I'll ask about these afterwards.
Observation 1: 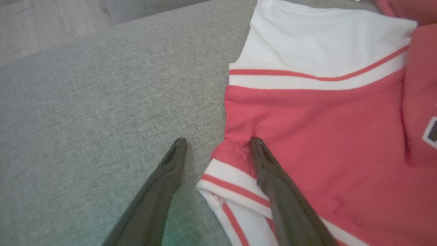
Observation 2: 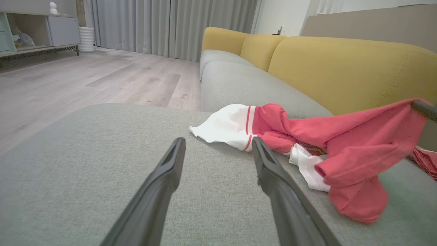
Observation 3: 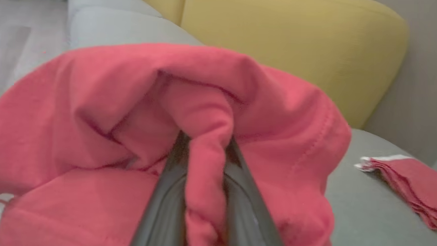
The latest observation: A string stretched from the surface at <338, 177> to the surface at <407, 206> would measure 109 mm.
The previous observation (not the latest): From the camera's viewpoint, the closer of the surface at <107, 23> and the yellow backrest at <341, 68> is the yellow backrest at <341, 68>.
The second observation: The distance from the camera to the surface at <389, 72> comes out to 582 mm.
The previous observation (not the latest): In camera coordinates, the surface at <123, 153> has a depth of 242 mm.
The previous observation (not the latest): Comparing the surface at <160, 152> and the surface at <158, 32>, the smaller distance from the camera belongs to the surface at <160, 152>.
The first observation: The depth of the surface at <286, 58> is 139 mm.
